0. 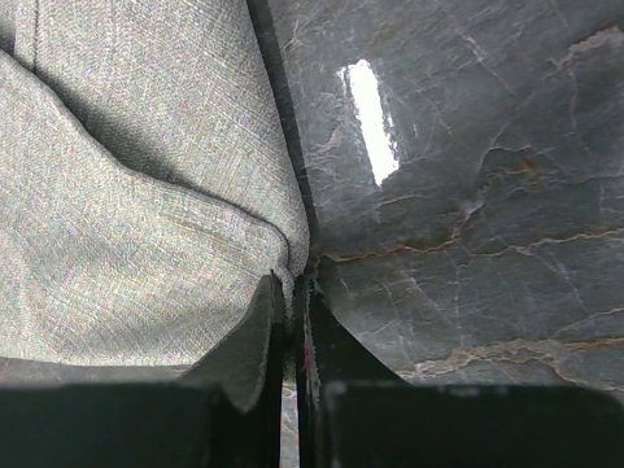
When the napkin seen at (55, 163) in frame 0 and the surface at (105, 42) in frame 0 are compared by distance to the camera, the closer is the surface at (105, 42) in frame 0.
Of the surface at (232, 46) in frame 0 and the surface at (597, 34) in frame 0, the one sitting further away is the surface at (232, 46) in frame 0.
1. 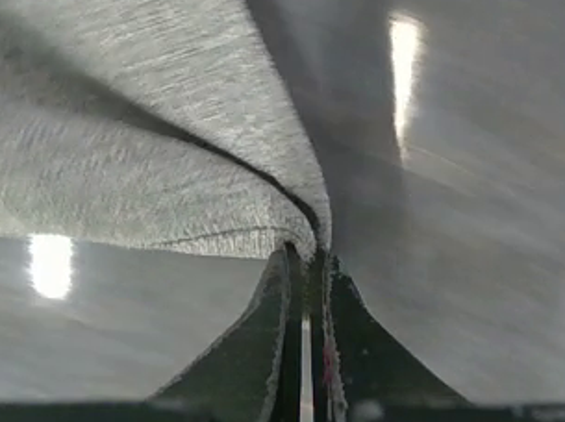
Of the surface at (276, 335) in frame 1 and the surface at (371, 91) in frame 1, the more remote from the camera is the surface at (371, 91) in frame 1.
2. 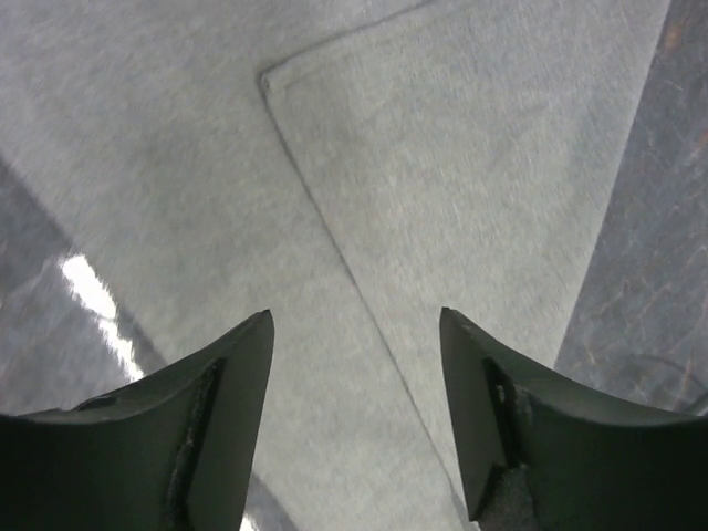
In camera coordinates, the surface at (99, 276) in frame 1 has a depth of 16 cm.
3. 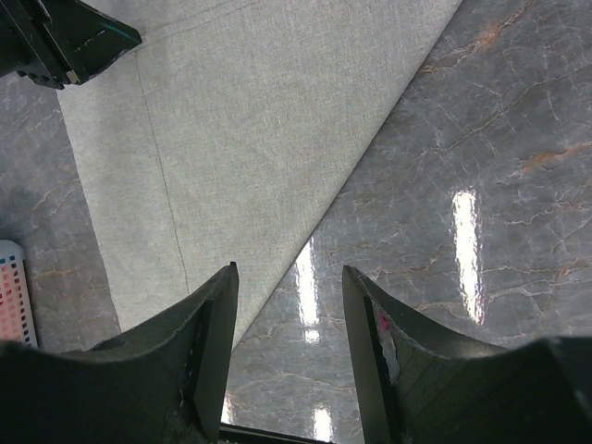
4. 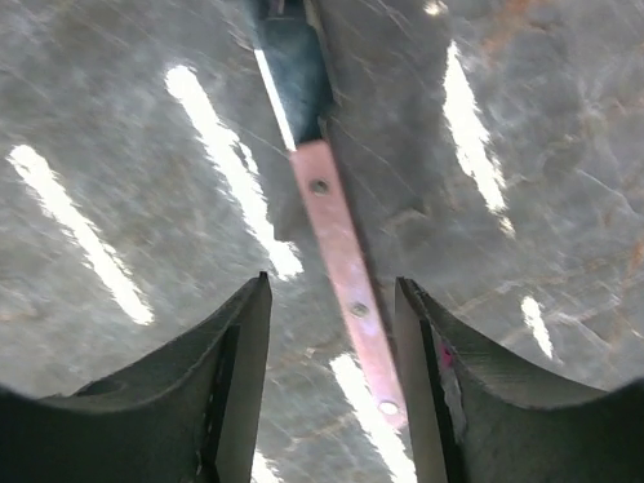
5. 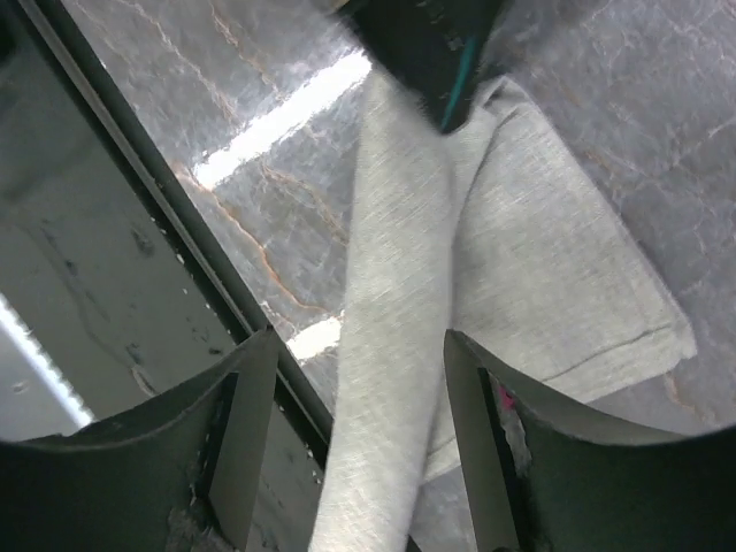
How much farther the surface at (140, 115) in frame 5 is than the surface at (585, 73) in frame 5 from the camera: 3 cm.
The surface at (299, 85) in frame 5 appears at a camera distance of 21 cm.
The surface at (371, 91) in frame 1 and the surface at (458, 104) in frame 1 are 2 cm apart.
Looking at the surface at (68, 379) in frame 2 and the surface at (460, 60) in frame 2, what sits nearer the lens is the surface at (68, 379) in frame 2.
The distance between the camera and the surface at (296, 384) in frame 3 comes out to 37 cm.
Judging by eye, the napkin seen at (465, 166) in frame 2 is 28 cm from the camera.
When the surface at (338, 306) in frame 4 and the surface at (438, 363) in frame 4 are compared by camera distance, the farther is the surface at (338, 306) in frame 4.
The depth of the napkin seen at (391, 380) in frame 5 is 21 cm.
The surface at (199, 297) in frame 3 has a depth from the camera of 11 cm.
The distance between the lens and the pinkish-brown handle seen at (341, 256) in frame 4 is 17 cm.
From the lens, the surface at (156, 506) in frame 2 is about 7 cm away.
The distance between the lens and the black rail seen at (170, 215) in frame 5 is 24 cm.
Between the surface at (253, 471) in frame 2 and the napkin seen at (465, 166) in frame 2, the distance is 23 cm.
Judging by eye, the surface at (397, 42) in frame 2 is 25 cm from the camera.
